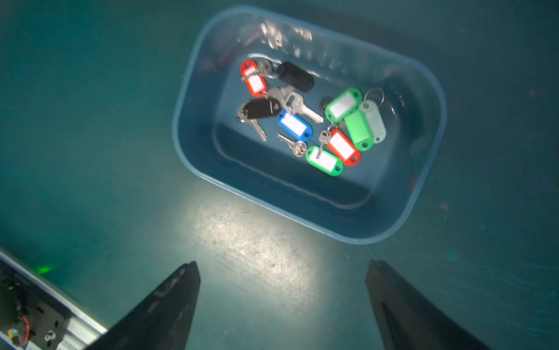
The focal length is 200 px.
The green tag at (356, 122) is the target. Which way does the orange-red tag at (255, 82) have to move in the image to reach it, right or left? right
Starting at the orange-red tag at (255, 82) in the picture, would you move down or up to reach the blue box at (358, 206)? down
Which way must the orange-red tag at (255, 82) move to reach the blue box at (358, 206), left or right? right
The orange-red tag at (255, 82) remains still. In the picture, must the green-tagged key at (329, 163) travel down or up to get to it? up
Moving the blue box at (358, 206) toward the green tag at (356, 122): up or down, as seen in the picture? up
